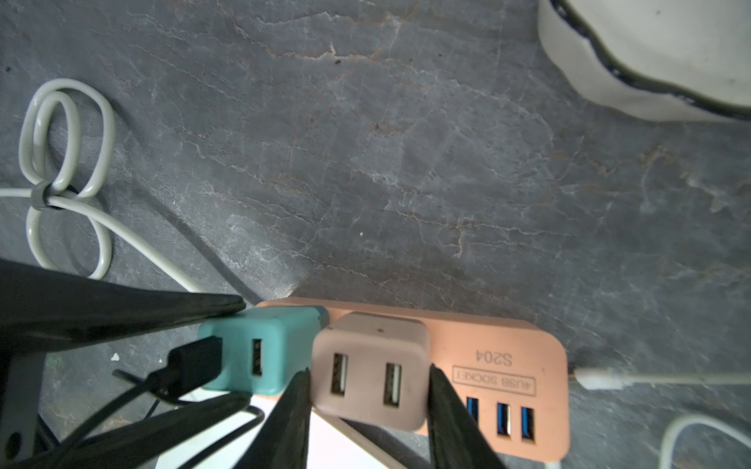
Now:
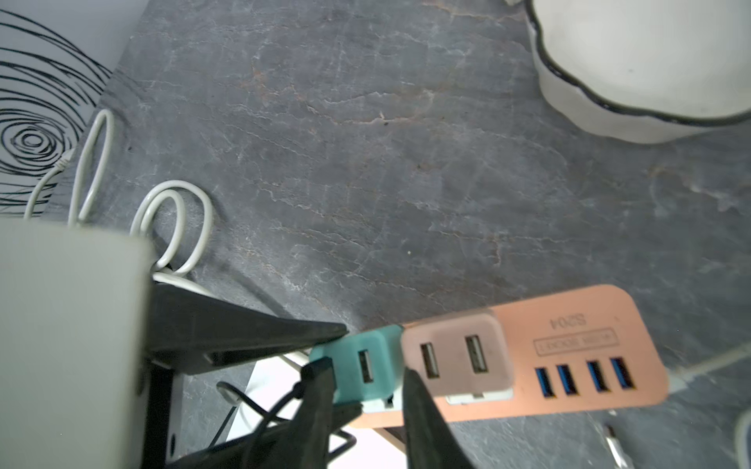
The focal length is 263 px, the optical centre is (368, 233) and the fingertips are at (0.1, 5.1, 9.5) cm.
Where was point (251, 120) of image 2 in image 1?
[162, 41]
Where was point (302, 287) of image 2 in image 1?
[243, 265]
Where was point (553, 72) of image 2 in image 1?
[556, 9]
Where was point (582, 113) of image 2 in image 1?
[584, 74]
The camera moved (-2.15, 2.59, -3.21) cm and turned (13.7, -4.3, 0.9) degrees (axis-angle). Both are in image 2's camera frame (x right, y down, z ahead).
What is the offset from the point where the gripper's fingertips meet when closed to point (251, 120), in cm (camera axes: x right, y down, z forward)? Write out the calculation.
Match in image 1: (162, 41)
Lens distortion: small
Without the rotation = (162, 41) rotated by (-13.7, 4.3, -0.9) degrees = (212, 133)
Parallax in x = 212 - 251 = -39 px
Pixels from centre = 212 - 368 = -156 px
Depth = (focal length * move right - pixels from centre * move ahead) / parallax = (263 * (-2.15) - (-156) * (-3.21)) / (-39) = (-565.45 - 500.76) / (-39) = -1066.21 / (-39) = 27.3 cm
Right of the camera: about -12.2 cm
Down from the camera: about -11.0 cm
From the fingertips = (right, down, depth) - fingertips = (-12.2, -11.0, 27.3) - (0.1, 5.1, 9.5) = (-12.3, -16.1, 17.8) cm
Would closing now pinch that exact spot? no
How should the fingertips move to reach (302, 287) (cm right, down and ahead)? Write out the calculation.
Match in image 1: (243, 265)
Lens distortion: small
Without the rotation = (243, 265) rotated by (-13.7, 4.3, -0.9) degrees = (261, 332)
Parallax in y = 332 - 287 = 45 px
Pixels from centre = 332 - 233 = 99 px
Depth = (focal length * move down - pixels from centre * move ahead) / parallax = (263 * 2.59 - 99 * (-3.21)) / 45 = (681.17 - (-317.79)) / 45 = 998.96 / 45 = 22.2 cm
Right of the camera: about -5.5 cm
Down from the camera: about 4.3 cm
From the fingertips = (right, down, depth) - fingertips = (-5.5, 4.3, 22.2) - (0.1, 5.1, 9.5) = (-5.6, -0.8, 12.7) cm
Would closing now pinch that exact spot? no
